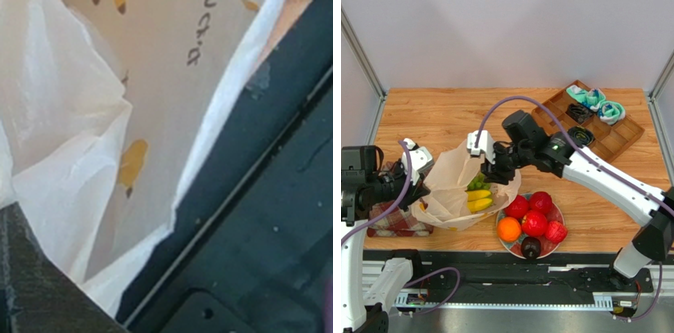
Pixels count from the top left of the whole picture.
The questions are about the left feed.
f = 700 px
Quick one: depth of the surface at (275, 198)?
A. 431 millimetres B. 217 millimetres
A
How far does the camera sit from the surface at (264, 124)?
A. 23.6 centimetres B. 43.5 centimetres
B
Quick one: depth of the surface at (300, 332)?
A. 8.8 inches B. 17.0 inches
B
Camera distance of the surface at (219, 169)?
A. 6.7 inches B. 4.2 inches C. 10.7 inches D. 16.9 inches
D
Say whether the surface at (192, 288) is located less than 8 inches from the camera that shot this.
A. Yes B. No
B
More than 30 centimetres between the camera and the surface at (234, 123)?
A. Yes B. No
A
